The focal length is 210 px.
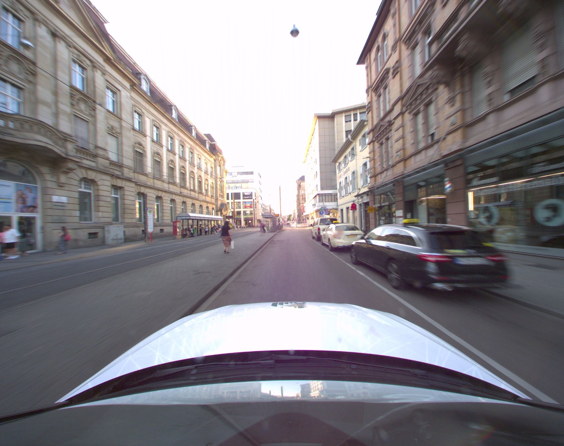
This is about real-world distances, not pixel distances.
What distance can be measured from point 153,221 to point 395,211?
20.1 m

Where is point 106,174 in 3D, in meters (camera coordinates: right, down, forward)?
(-15.81, -4.08, 18.54)

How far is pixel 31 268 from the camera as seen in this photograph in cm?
836

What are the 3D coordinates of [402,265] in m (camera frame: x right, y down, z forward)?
(2.50, 0.92, 4.54)

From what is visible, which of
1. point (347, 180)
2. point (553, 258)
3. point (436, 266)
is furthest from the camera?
point (347, 180)

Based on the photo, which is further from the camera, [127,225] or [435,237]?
[127,225]

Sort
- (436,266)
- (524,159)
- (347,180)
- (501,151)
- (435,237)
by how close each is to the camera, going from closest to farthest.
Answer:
(436,266) → (435,237) → (501,151) → (524,159) → (347,180)

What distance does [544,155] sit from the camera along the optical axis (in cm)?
662

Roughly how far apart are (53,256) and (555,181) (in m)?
20.4

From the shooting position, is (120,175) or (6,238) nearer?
(6,238)

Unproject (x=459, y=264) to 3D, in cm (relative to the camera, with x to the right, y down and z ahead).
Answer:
(324, 78, 394)

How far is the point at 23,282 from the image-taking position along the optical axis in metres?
5.88

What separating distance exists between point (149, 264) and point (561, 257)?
12783mm

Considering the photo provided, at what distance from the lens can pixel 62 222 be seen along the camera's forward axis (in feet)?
49.0

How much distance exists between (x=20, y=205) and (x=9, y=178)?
4522 millimetres

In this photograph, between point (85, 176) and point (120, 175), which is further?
point (120, 175)

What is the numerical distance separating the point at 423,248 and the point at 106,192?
77.4 ft

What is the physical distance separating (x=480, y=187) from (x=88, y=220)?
2564 centimetres

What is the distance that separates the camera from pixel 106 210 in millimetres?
18490

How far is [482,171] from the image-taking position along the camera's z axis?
26.9ft

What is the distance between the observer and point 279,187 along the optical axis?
63767 mm

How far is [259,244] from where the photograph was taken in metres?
14.1

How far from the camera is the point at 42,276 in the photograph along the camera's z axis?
22.0 feet
